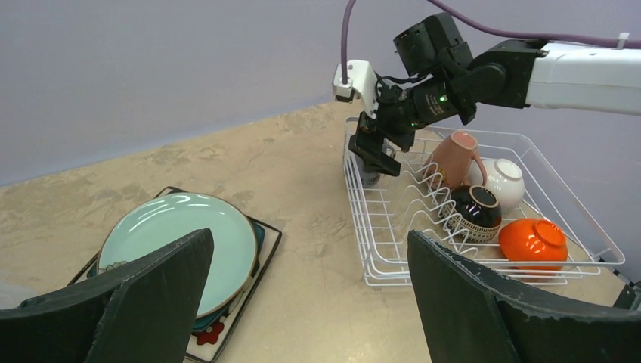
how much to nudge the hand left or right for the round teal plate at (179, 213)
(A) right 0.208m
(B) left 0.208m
(B) left 0.208m
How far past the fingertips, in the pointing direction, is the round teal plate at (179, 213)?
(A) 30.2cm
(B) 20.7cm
(B) 20.7cm
